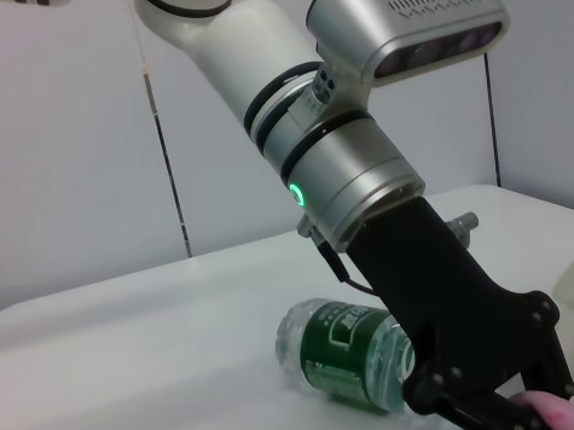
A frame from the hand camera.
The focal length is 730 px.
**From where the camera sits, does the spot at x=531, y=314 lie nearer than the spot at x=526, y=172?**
Yes.

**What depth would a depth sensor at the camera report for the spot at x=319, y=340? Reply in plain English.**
About 45.4 centimetres from the camera.

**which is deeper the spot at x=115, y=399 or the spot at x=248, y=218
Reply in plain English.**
The spot at x=248, y=218 is more distant.

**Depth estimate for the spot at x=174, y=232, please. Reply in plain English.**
That's 85.4 centimetres.

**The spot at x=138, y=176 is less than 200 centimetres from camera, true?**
Yes.

